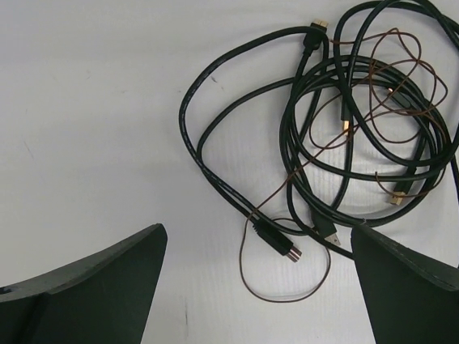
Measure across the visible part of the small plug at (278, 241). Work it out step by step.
Physical span ≈ 5.4 cm
Endpoints: (255, 222), (298, 258)
Apparent span = √((298 - 255)² + (258 - 222)²) = 56 px
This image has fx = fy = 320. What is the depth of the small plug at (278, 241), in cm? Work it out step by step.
Distance = focal length × physical span / apparent span = 320 × 5.4 / 56 = 30.9 cm
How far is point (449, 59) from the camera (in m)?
0.28
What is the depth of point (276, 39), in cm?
28.2
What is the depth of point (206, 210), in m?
0.30
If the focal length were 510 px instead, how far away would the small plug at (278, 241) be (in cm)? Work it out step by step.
Distance = focal length × physical span / apparent span = 510 × 5.4 / 56 = 49.2 cm
